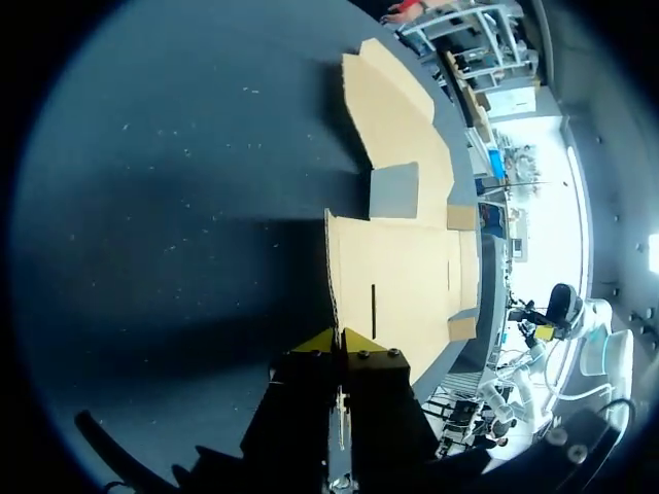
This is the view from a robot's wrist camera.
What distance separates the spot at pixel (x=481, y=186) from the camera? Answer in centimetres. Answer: 327.0 cm
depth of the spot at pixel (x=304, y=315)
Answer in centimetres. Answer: 12.7 cm
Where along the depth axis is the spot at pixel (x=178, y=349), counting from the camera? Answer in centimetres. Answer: 7.5 cm
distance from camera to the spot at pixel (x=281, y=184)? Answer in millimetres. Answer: 118 mm
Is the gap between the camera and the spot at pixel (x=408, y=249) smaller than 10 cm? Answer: nope
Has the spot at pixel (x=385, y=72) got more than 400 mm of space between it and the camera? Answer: nope
